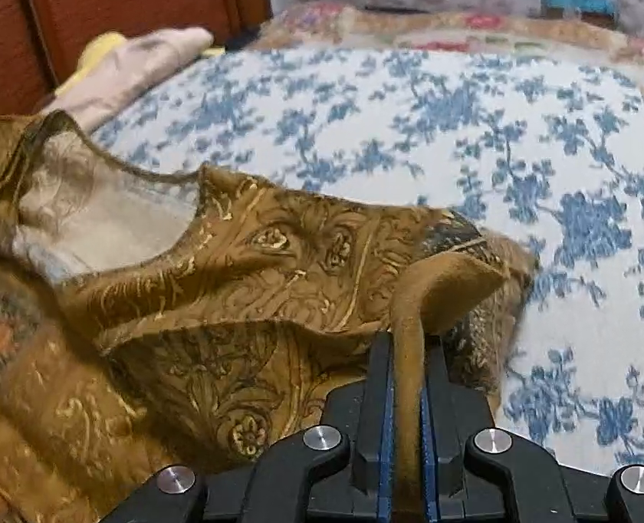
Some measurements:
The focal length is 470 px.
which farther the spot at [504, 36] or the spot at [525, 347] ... the spot at [504, 36]
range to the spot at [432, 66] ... 17 inches
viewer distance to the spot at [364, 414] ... 3 inches
